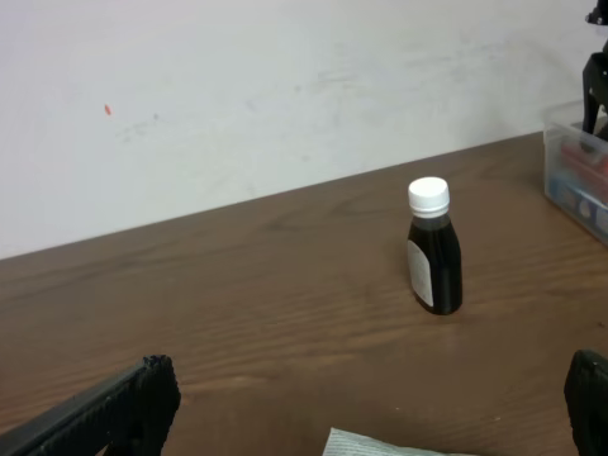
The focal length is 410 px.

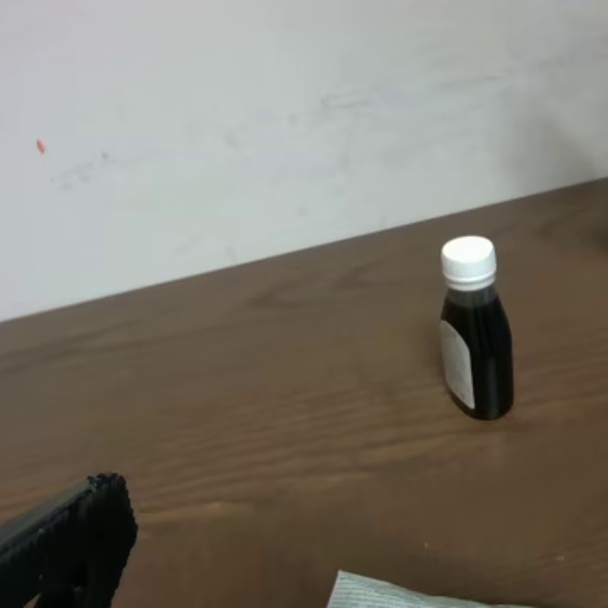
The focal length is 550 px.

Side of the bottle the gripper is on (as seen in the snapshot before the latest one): left
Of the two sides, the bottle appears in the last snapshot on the right.
